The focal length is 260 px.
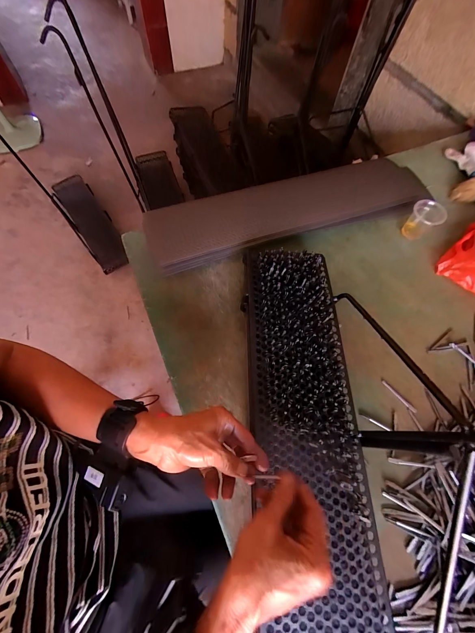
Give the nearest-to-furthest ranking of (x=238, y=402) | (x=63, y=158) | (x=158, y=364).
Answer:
(x=238, y=402) < (x=158, y=364) < (x=63, y=158)

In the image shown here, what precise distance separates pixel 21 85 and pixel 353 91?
1.761 meters

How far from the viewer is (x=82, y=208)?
3.888ft

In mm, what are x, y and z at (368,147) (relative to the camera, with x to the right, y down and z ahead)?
(631, -815, 1235)

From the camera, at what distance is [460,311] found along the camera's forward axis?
0.516m

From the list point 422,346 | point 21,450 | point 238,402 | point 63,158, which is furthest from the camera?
point 63,158

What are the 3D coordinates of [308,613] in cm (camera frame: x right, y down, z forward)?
(7.5, 31.6, 27.3)

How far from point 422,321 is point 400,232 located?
0.738 feet

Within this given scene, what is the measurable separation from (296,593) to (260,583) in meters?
0.028

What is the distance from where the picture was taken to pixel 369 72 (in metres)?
1.100

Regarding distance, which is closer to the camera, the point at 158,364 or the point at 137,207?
the point at 158,364

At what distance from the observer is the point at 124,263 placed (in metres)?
1.121

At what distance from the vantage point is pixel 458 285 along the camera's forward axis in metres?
0.531

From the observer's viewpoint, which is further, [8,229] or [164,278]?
[8,229]

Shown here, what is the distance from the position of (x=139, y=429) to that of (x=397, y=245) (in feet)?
2.059

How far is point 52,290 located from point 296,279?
3.642ft

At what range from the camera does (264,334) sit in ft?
1.281

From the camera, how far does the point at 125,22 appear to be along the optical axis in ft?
5.049

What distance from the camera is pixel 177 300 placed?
0.491m

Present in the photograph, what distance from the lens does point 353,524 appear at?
30.7 centimetres

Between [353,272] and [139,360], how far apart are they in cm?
82.1

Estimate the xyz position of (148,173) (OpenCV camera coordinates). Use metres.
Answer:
(-0.450, -0.721, 1.298)

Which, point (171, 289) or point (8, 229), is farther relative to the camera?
point (8, 229)
